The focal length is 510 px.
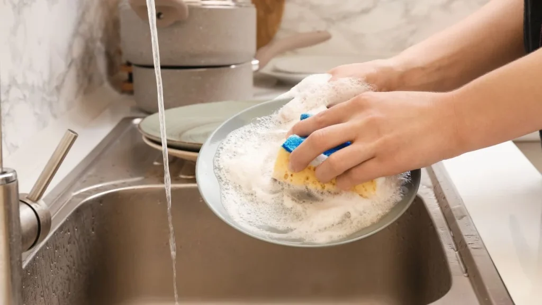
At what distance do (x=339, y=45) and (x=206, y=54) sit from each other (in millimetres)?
669

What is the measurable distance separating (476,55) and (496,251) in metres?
0.30

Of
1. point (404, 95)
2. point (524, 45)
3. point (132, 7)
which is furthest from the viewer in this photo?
point (132, 7)

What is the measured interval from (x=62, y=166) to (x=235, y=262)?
0.93ft

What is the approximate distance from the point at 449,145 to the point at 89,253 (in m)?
0.46

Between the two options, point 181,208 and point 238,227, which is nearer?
point 238,227

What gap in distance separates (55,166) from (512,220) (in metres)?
0.48

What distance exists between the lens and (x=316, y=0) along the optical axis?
1.46m

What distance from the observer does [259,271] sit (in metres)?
0.73

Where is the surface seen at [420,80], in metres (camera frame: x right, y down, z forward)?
(0.20, -0.10, 0.69)

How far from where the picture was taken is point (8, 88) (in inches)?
26.5

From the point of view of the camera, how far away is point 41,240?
456 millimetres

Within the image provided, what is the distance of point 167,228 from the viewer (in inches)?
28.3

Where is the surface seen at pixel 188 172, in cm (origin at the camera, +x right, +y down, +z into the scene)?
(-12, 3, 75)

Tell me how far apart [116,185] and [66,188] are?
0.06 m

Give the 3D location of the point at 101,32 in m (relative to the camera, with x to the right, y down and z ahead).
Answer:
(-0.37, -0.27, 1.12)

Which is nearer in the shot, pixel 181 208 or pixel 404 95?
pixel 404 95

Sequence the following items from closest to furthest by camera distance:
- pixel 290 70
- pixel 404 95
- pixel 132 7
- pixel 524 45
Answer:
pixel 404 95, pixel 524 45, pixel 132 7, pixel 290 70

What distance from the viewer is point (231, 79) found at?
0.99 m

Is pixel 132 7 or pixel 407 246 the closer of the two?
pixel 407 246

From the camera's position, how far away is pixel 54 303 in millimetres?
554

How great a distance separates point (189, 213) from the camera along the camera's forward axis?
2.32 ft

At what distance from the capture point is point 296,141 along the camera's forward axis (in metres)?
0.55
